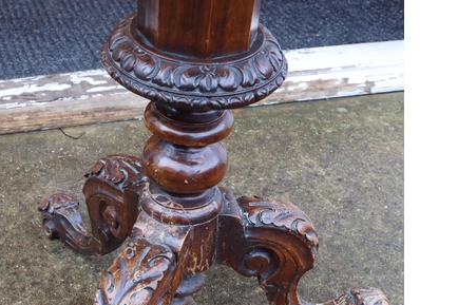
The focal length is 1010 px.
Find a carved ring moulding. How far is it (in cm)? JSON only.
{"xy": [194, 75], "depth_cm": 94.4}
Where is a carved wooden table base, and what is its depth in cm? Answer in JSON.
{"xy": [182, 232], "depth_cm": 106.1}
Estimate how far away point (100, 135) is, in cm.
154.1
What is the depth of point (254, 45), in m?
0.987
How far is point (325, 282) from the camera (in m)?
1.304
